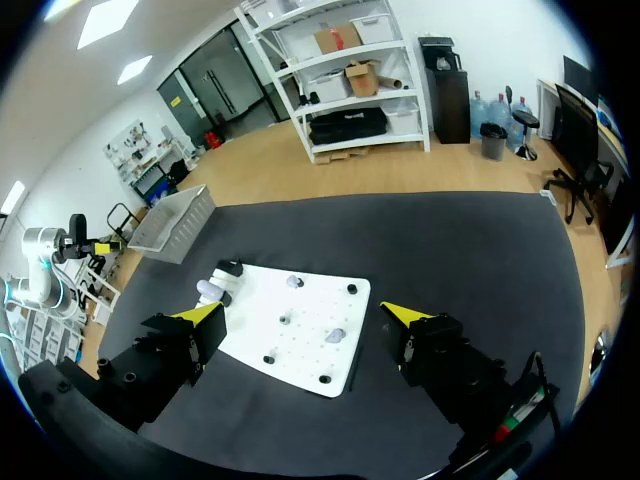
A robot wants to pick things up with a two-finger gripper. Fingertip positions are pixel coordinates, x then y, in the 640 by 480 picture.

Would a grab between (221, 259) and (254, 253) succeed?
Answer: No

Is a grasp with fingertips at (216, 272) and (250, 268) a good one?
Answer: Yes

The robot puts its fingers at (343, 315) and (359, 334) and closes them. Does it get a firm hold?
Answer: No

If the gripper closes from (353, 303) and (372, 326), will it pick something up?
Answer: No

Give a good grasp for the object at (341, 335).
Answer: [[327, 329], [344, 347]]

